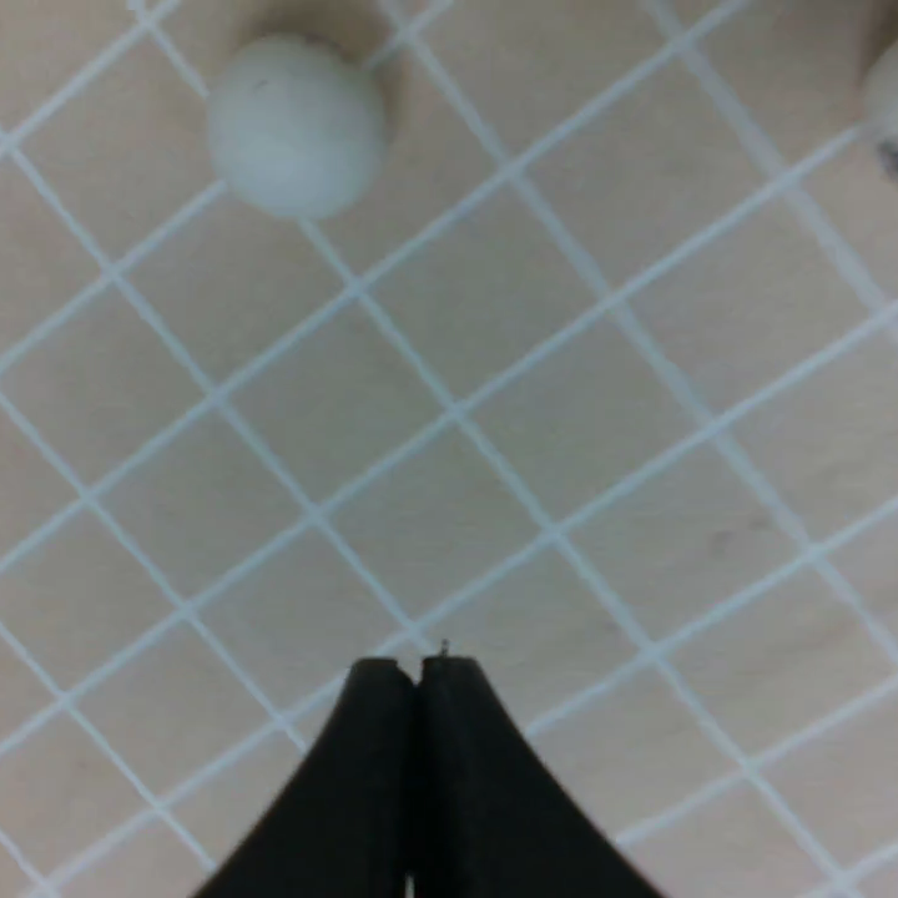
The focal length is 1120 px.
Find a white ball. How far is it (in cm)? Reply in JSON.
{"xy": [293, 101], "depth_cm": 24.9}
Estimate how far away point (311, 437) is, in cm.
29.1
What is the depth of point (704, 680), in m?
0.291
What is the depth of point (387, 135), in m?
0.262
